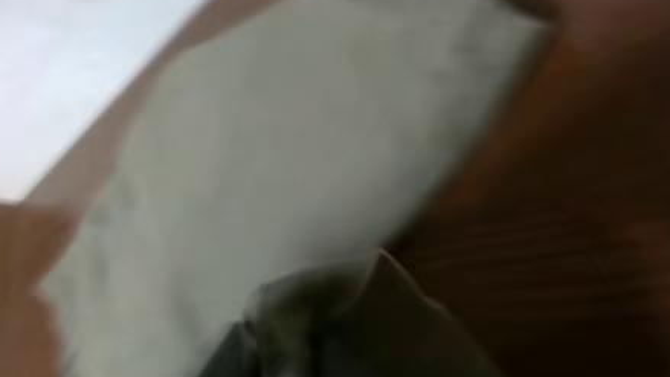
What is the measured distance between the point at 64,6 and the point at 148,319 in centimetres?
27.1

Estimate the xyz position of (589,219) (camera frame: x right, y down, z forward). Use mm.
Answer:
(79, 9, 162)

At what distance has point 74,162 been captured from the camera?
24.48 inches

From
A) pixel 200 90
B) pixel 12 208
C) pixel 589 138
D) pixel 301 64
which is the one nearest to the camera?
pixel 589 138

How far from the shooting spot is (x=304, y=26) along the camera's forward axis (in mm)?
285

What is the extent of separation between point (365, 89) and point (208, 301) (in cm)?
17.3

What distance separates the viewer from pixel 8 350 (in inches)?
29.84

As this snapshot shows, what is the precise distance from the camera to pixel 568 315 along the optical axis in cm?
16.2

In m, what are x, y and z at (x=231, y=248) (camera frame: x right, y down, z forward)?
(-0.066, 0.037, 0.308)

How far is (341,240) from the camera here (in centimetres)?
23.9

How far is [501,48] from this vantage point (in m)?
0.191

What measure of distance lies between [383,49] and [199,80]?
19.0cm

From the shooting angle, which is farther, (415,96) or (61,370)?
(61,370)

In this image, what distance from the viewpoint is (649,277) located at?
14.8 cm

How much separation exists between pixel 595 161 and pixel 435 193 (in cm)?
5.9

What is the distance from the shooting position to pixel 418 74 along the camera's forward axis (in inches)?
8.61

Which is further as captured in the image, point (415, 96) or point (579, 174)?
point (415, 96)

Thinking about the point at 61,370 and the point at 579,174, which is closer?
the point at 579,174

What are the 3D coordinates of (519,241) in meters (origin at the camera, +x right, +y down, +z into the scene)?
(0.063, 0.018, 0.177)

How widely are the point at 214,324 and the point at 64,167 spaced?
0.473 meters

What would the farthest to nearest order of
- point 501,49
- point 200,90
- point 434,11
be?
point 200,90
point 434,11
point 501,49

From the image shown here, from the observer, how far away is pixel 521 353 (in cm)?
17.1

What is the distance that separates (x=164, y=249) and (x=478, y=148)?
0.269 m
